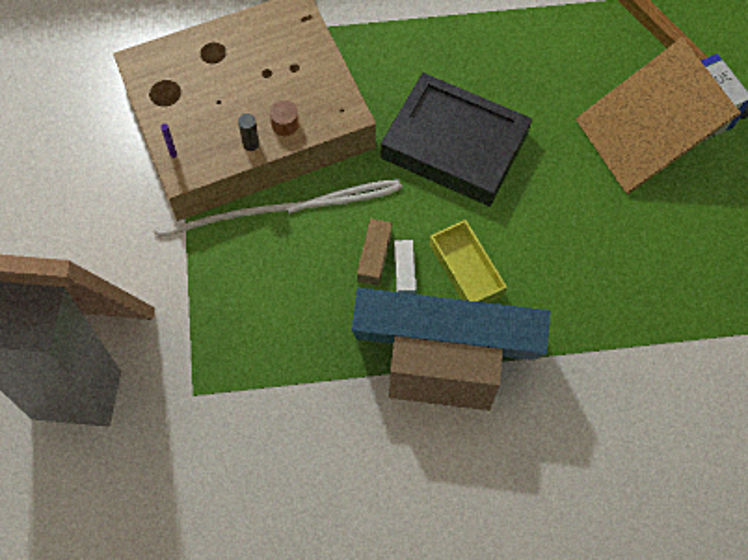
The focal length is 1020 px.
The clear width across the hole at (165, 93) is 31 mm.
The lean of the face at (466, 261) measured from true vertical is 89 deg.
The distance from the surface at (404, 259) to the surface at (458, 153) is 120 mm.
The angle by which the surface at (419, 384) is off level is 89 deg.
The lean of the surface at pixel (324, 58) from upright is 90 deg.
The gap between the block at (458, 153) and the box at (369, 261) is 67 mm.
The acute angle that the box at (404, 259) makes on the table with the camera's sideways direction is 87 deg.
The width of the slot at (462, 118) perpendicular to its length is 43 mm.
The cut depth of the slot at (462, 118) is 6 mm.
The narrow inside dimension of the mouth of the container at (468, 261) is 34 mm.
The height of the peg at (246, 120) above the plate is 41 mm.
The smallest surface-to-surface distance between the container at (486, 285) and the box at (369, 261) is 38 mm.
